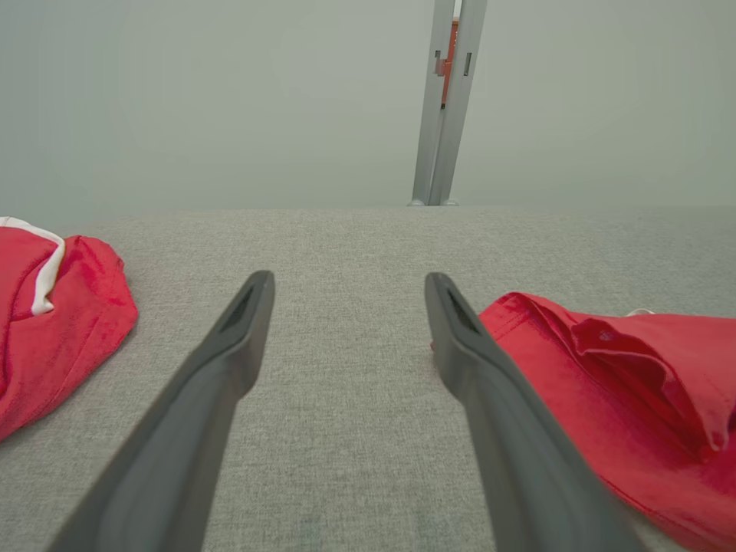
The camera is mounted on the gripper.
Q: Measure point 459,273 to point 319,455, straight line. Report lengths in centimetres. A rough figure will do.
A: 18
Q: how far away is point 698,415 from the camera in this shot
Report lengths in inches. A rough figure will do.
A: 6
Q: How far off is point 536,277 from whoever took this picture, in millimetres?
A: 310
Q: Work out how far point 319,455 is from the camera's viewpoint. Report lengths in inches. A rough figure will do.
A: 7
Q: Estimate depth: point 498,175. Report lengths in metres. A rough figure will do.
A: 0.74
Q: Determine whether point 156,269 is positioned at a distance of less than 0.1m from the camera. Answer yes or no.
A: no
